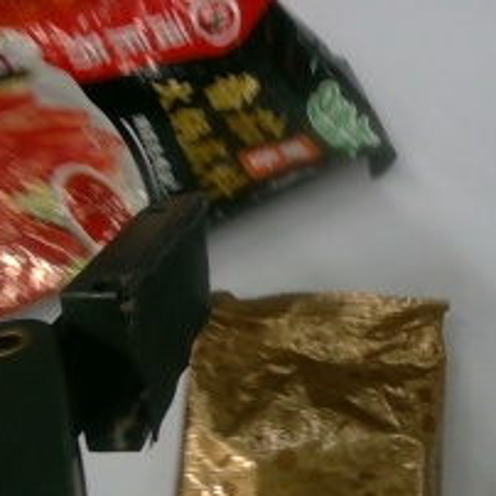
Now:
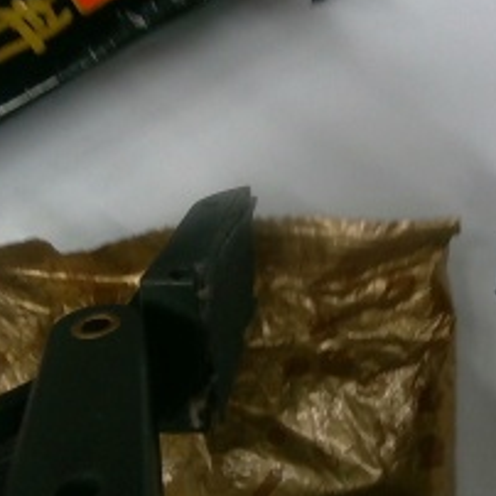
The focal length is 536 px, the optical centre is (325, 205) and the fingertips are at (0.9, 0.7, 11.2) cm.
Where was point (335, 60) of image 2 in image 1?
[385, 212]
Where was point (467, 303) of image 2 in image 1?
[454, 358]
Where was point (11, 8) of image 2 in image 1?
[213, 172]
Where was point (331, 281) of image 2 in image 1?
[376, 332]
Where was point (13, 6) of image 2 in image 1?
[214, 170]
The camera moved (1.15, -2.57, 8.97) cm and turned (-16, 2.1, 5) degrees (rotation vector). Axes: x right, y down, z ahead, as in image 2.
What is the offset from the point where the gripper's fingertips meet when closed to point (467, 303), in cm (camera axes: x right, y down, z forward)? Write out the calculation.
Match in image 1: (454, 358)
Lens distortion: small
Without the rotation = (454, 358) rotated by (16, -2.1, -5) degrees = (435, 194)
Disparity in y = 194 − 303 = -109 px
Pixels from centre = 194 − 205 = -11 px
Depth = (focal length × move down − pixels from centre × move ahead) / disparity = (536 × (-2.57) − (-11) × 8.97) / (-109) = (-1377.52 − (-98.67)) / (-109) = -1278.85 / (-109) = 11.7 cm
Right of the camera = (x − centre x) × depth / focal length = (467 − 325) × 11.7 / 536 = 3.1 cm
Down from the camera = (y − centre y) × depth / focal length = (303 − 205) × 11.7 / 536 = 2.1 cm
From the fingertips = (right, down, depth) − fingertips = (3.1, 2.1, 11.7) − (0.9, 0.7, 11.2) = (2.2, 1.4, 0.5) cm
Between the fingers? maybe
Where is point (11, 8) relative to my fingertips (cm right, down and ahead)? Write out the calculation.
Match in image 1: (213, 172)
Lens distortion: small
Without the rotation = (213, 172) rotated by (16, -2.1, -5) degrees = (176, 26)
Disparity in x = 176 − 11 = 165 px
Pixels from centre = 176 − 325 = -149 px
Depth = (focal length × move right − pixels from centre × move ahead) / disparity = (536 × 1.15 − (-149) × 8.97) / 165 = (616.4 − (-1336.53)) / 165 = 1952.93 / 165 = 11.8 cm
Right of the camera = (x − centre x) × depth / focal length = (11 − 325) × 11.8 / 536 = -6.9 cm
Down from the camera = (y − centre y) × depth / focal length = (8 − 205) × 11.8 / 536 = -4.3 cm
From the fingertips = (right, down, depth) − fingertips = (-6.9, -4.3, 11.8) − (0.9, 0.7, 11.2) = (-7.8, -5.0, 0.6) cm
Between the fingers? no
